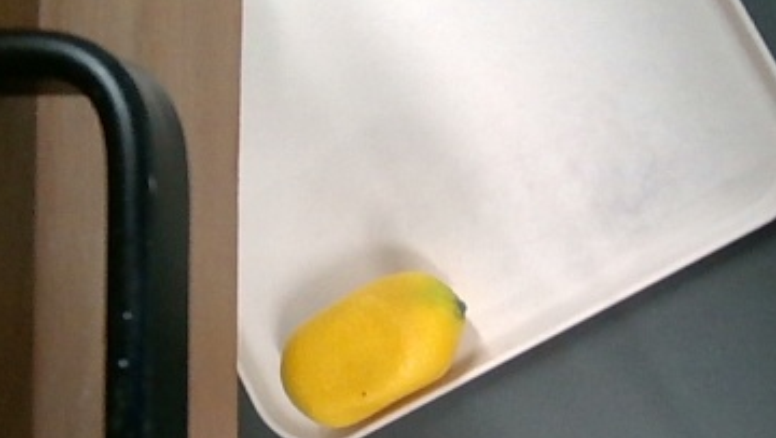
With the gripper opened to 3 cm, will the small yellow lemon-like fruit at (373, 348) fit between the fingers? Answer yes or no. No.
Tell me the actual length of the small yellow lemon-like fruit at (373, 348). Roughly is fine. About 8 cm.
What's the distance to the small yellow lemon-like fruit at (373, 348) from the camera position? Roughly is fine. About 33 cm.
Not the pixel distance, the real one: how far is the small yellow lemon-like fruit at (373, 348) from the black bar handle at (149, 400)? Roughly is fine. About 22 cm.
